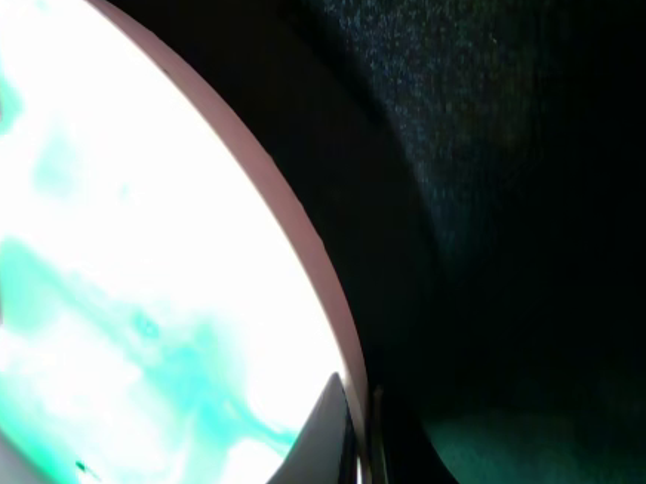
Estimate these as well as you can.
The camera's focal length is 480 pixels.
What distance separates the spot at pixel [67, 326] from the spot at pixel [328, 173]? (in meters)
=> 0.10 meters.
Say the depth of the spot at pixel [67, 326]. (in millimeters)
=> 144 millimeters.
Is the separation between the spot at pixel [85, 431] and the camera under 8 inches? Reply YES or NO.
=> YES.
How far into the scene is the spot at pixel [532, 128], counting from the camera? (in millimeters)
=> 68 millimeters.
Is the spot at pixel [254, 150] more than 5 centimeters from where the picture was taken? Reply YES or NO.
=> YES.
